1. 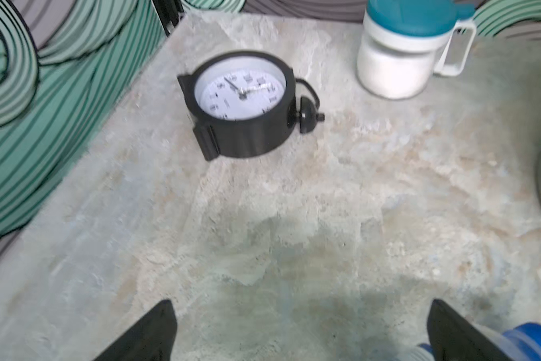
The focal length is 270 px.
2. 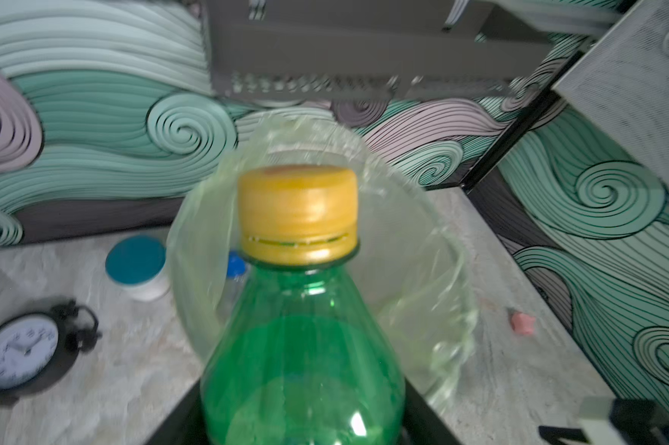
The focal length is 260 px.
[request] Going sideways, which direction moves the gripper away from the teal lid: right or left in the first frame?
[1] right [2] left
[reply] 2
